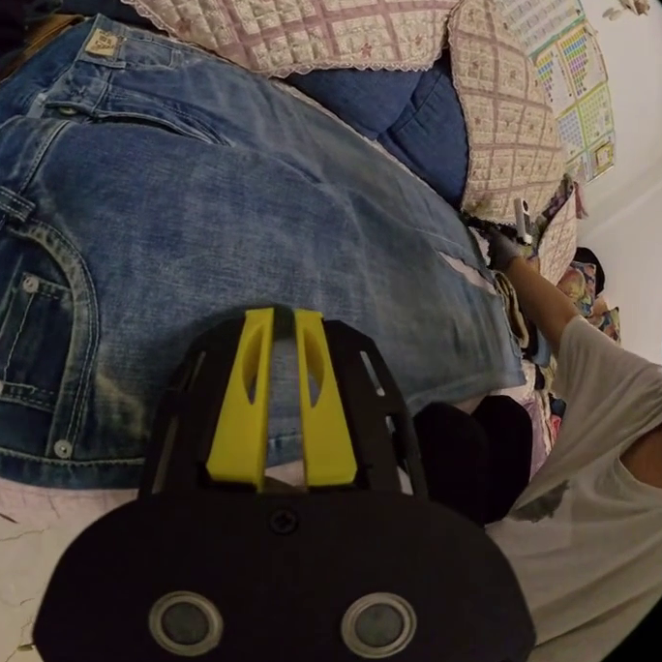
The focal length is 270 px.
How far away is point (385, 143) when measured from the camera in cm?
86.8

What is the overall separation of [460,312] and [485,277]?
1.798 feet

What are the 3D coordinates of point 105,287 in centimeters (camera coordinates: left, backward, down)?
(17.3, -16.1, -3.1)

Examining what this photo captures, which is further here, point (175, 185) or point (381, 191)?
point (381, 191)

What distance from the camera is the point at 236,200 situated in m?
0.261

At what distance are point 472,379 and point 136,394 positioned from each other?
0.639 metres

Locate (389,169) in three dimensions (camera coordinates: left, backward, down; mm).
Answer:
(-189, -724, -471)

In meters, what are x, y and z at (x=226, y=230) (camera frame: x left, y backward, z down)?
(0.102, -0.246, -0.100)

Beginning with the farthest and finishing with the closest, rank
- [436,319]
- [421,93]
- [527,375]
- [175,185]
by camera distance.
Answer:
[527,375], [421,93], [436,319], [175,185]

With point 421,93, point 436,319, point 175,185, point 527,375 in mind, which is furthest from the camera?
point 527,375

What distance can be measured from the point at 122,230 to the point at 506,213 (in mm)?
1641

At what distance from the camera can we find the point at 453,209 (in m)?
1.152

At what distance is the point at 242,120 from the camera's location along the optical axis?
33.5 cm

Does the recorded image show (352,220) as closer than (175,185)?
No

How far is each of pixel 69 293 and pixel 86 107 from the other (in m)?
0.244

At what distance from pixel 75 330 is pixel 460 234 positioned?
1.182 m

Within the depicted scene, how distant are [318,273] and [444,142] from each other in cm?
97.0

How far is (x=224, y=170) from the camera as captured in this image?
26.0 centimetres

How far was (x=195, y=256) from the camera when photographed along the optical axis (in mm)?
220

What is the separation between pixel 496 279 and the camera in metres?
1.221

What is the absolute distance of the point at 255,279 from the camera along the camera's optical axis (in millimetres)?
254

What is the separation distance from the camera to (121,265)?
0.174 metres

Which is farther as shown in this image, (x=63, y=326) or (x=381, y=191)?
(x=381, y=191)
